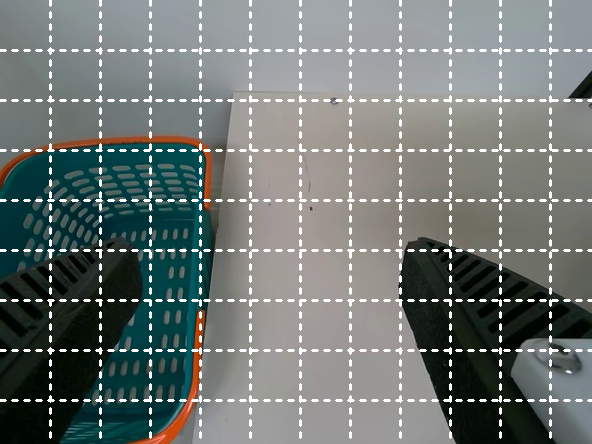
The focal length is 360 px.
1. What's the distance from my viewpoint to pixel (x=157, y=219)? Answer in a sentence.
Pixel (x=157, y=219) sits about 0.606 m away.
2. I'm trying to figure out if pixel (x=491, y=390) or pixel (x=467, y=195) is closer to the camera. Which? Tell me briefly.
Looks like pixel (x=491, y=390).
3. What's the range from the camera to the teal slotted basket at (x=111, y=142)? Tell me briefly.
Looks like 0.469 m.
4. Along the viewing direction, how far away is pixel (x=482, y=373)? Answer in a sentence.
It's about 0.068 m away.
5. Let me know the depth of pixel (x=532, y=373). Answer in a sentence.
It's 0.062 m away.
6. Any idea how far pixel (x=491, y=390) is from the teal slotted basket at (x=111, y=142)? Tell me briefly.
Just about 0.506 m.
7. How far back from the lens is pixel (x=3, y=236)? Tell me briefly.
Looks like 0.416 m.
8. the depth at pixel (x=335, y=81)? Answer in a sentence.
I'd estimate 0.581 m.
